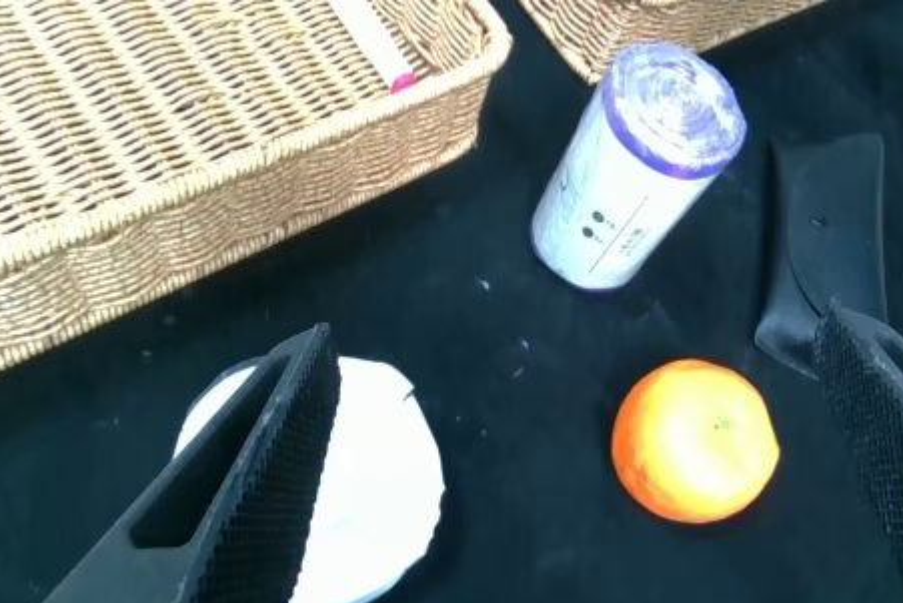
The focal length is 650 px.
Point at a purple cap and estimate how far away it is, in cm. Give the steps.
Position in the image: (671, 111)
Endpoints: (618, 56), (726, 163)
Size in the image = sqrt((726 - 618)^2 + (163 - 56)^2) = 152 px
Actual size: about 6.2 cm
Distance from the camera = focal length * actual size / size in the image = 650 * 6.2 / 152 = 26.5 cm
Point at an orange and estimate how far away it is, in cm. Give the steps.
Position in the image: (693, 439)
Endpoints: (622, 478), (765, 406)
Size in the image = sqrt((765 - 622)^2 + (478 - 406)^2) = 160 px
Actual size: about 7.3 cm
Distance from the camera = focal length * actual size / size in the image = 650 * 7.3 / 160 = 29.7 cm
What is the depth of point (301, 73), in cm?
33.5
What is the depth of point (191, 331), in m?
0.28
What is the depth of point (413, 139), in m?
0.31
